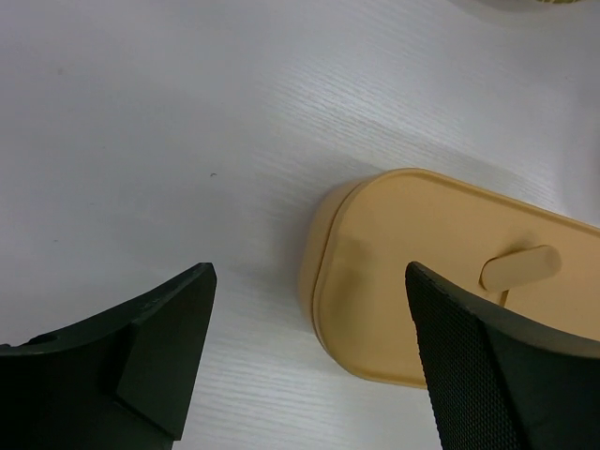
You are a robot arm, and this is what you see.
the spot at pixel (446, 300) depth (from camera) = 10.4 cm.
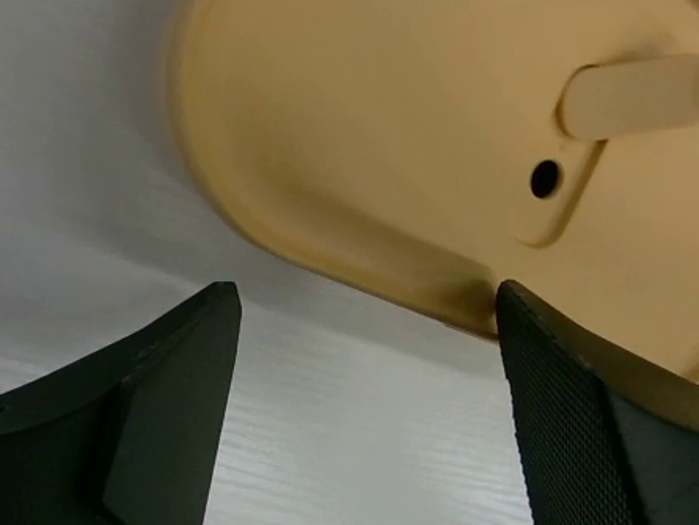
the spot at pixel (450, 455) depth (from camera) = 21.6 cm.
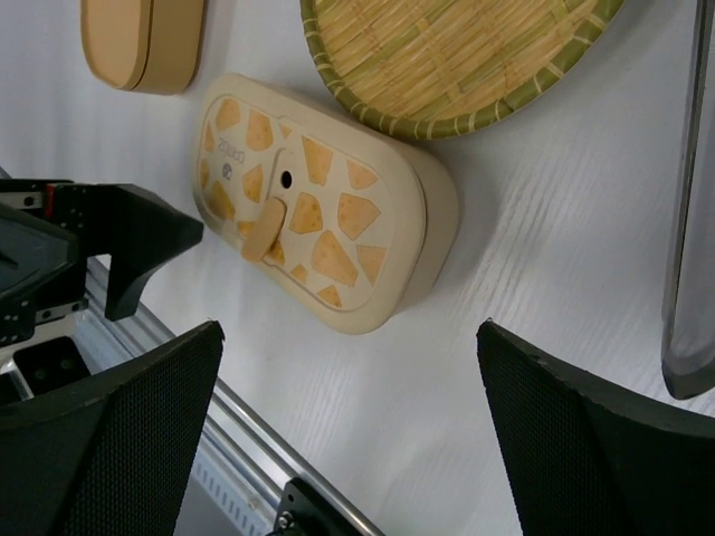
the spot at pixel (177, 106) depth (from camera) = 37.7 cm.
